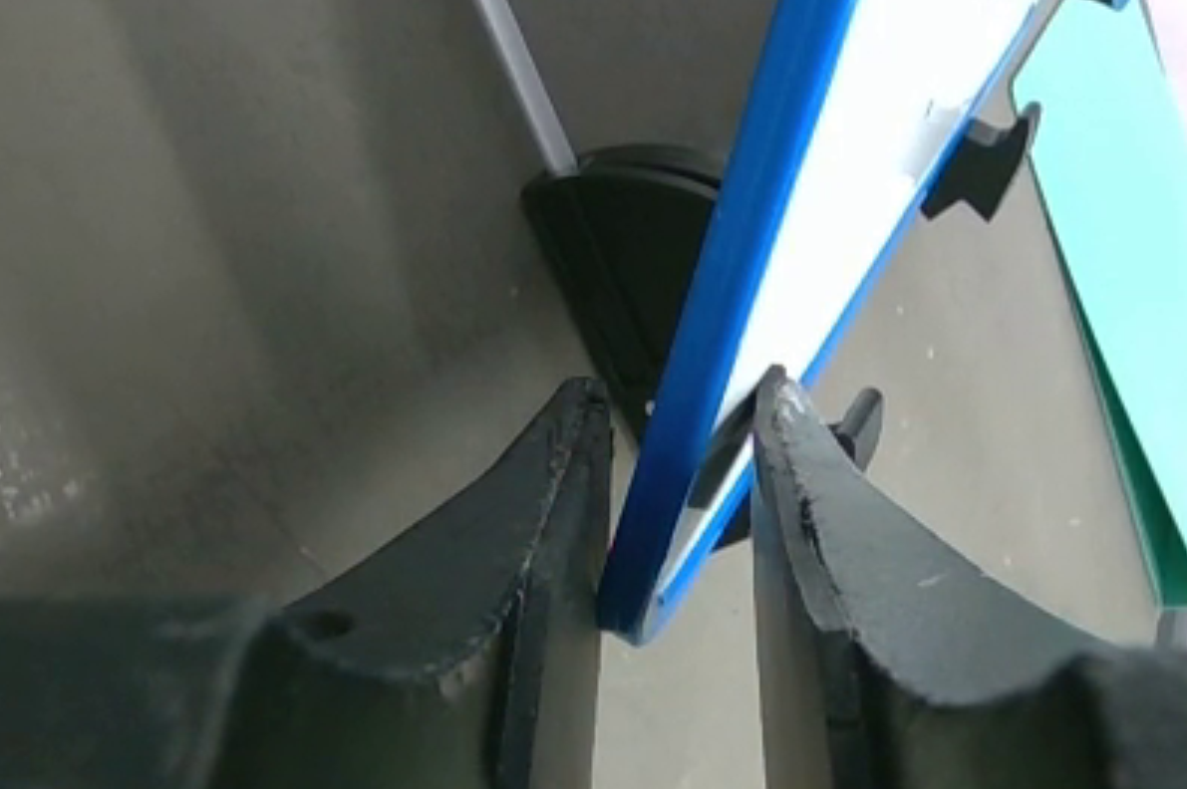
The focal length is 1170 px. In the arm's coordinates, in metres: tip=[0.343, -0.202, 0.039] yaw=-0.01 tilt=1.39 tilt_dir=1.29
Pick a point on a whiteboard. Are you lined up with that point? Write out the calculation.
Whiteboard: at (853, 58)
Going straight down, the gripper lands at: (507, 434)
Gap right in the picture ≈ -0.036 m (measured in the arm's xy plane; from this camera angle, the point appears right of the landing spot)
Gap up in the picture ≈ 0.017 m
Picture right, in the arm's axes = (cos(yaw), sin(yaw)) = (cos(-0.01), sin(-0.01)) = (1.000, -0.010)
Picture up, in the arm's axes = (-sin(yaw), cos(yaw)) = (0.010, 1.000)
Move = gap right × picture right + gap up × picture up = -0.036 × (1.000, -0.010) + 0.017 × (0.010, 1.000) = (-0.036, 0.017) m
Goal = tip + move = (0.343, -0.202) + (-0.036, 0.017) = (0.307, -0.185) m
Length of the move = √((-0.036)² + 0.017²) = 0.040 m
Lined up (within 0.02 m)? 0.040 ≥ 0.02, so no
